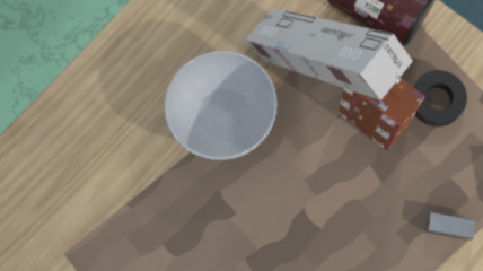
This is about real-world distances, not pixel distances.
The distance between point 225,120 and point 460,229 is 0.296 meters.
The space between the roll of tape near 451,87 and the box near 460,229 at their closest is 0.103 meters.
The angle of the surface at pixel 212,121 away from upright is 90°.
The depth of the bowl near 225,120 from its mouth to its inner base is 0.043 meters.
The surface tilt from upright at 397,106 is 90°.
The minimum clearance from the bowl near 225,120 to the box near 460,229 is 0.200 meters.
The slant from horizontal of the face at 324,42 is 46°.
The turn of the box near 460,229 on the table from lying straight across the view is 12°.
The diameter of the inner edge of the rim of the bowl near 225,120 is 0.121 meters.
